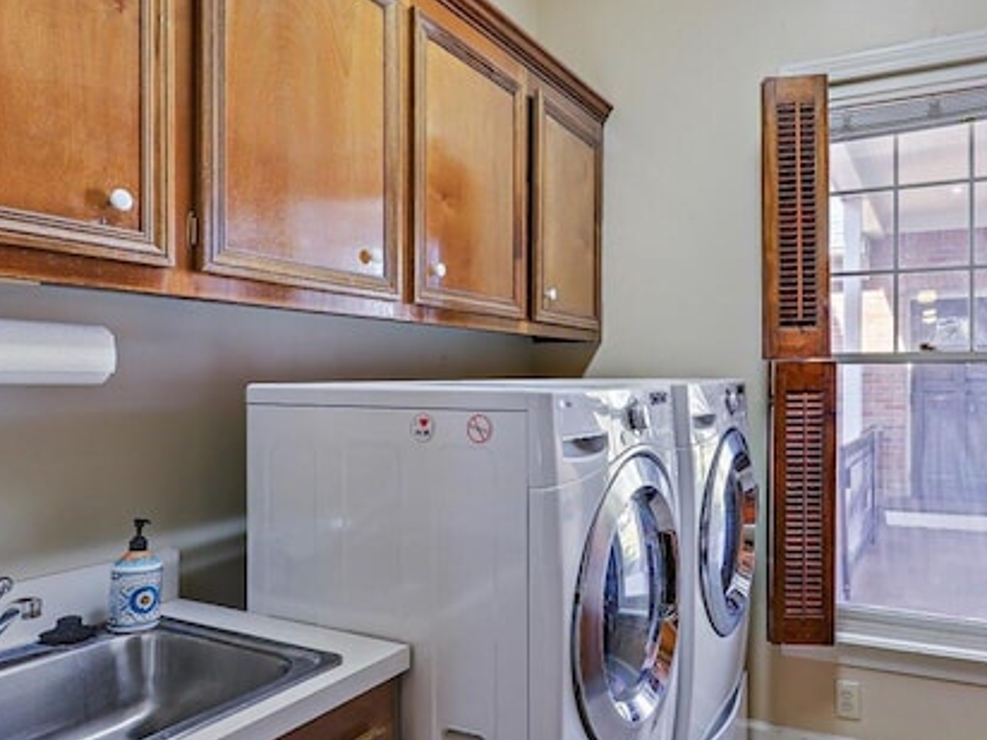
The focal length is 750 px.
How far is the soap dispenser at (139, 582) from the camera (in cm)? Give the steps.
Opposite edges: (140, 517), (132, 632)
Real size ≈ 22.5 cm
Apparent size = √((140 − 132)² + (632 − 517)²) = 115 px
Depth = focal length × real size / apparent size = 750 × 22.5 / 115 = 146.7 cm
